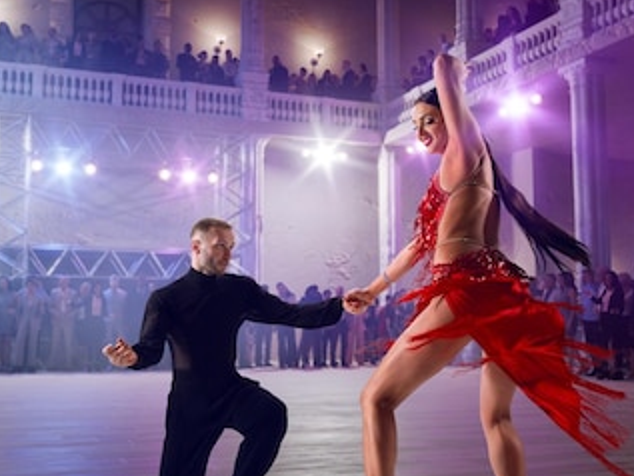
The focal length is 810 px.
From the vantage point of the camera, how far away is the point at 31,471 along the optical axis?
157 inches

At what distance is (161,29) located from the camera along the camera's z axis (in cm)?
2108

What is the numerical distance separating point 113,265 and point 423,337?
55.9 ft

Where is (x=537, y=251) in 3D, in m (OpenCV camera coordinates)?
(0.78, 0.05, 2.89)

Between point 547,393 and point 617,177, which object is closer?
point 547,393

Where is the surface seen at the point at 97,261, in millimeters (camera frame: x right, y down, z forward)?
(-5059, 528, 18411)

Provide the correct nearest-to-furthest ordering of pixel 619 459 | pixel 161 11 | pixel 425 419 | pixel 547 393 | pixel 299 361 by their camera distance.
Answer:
1. pixel 547 393
2. pixel 619 459
3. pixel 425 419
4. pixel 299 361
5. pixel 161 11

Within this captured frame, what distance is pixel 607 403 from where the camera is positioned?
25.6 feet

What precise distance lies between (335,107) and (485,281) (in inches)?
707

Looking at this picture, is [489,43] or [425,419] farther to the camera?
[489,43]

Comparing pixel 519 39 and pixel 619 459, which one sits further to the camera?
pixel 519 39

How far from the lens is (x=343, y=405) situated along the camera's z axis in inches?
304

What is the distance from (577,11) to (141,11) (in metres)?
11.8

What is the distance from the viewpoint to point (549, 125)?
1738 centimetres

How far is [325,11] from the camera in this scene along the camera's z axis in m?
22.9

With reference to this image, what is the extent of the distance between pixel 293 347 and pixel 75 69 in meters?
8.18

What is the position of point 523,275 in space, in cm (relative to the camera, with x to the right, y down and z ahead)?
(64, 12, 256)

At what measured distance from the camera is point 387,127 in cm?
2058

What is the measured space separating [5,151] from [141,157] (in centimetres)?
307

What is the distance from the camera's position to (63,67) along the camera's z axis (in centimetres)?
1786

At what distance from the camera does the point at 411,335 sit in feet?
7.95

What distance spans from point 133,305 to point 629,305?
8.52 m

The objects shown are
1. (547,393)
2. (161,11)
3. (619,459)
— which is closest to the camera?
(547,393)
